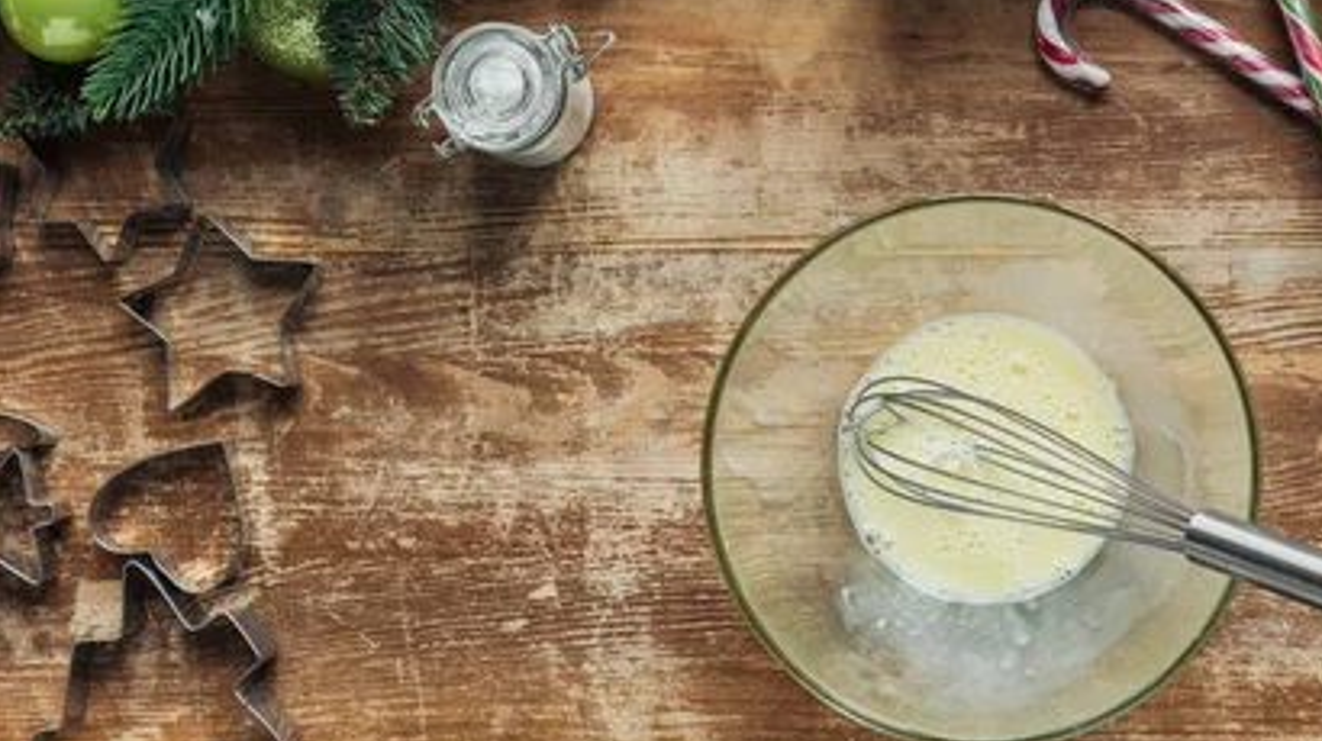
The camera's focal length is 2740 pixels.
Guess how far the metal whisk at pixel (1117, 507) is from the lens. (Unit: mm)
976 millimetres.
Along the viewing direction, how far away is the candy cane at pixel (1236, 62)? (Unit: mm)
1021 millimetres.
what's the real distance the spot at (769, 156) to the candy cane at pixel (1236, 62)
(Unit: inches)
7.0 inches.
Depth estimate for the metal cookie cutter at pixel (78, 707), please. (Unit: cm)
104.3 centimetres.
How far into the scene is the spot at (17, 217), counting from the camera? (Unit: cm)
104.8 centimetres.
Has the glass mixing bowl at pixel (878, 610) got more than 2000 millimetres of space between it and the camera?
Nope.
